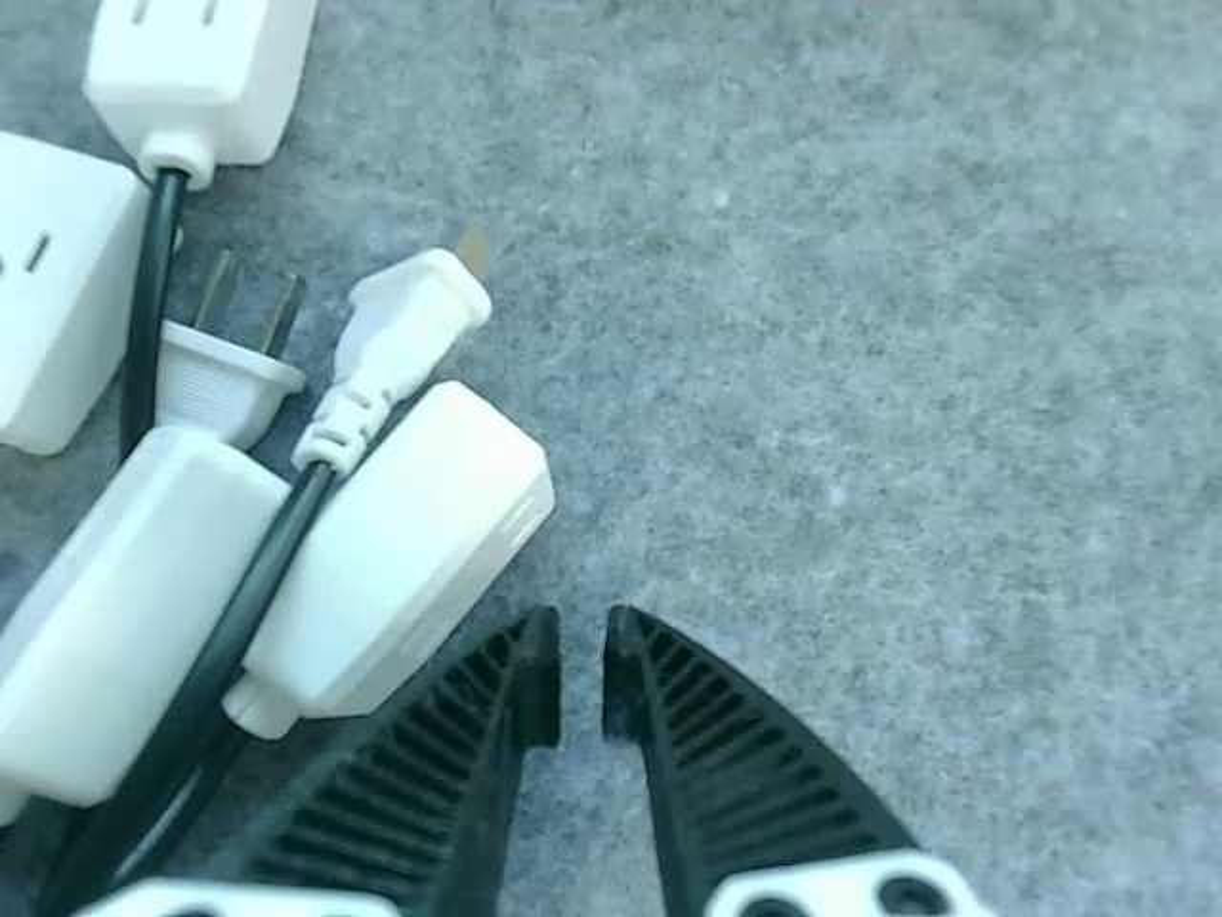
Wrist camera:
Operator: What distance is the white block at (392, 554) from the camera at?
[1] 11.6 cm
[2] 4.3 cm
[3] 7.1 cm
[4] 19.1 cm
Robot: 1
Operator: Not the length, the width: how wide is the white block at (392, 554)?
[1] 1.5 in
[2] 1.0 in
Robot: 2
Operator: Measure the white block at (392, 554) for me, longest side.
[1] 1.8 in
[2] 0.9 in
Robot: 1
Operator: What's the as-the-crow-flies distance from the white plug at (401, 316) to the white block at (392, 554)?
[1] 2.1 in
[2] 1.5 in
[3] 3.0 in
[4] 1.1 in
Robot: 2
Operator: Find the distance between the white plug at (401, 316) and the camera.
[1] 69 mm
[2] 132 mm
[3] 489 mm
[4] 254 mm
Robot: 2
